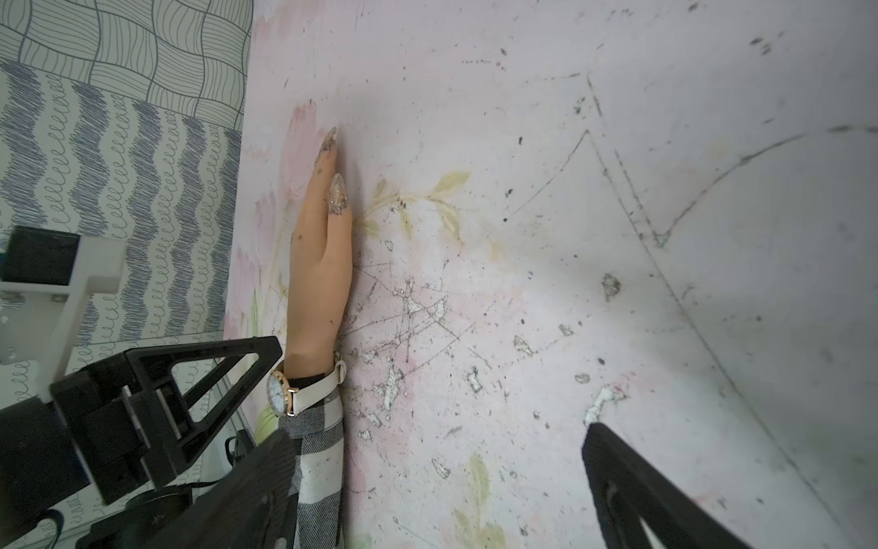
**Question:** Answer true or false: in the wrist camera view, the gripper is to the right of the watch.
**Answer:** True

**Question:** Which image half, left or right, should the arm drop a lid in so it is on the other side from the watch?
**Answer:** Right

